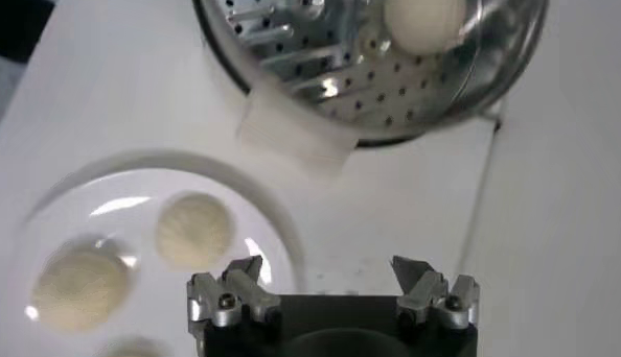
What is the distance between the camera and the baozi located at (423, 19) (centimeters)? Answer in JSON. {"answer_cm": 30.4}
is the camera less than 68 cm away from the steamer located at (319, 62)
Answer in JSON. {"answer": true}
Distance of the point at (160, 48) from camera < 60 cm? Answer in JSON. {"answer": true}
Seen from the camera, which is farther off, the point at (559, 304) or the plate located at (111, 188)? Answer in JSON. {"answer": "point at (559, 304)"}
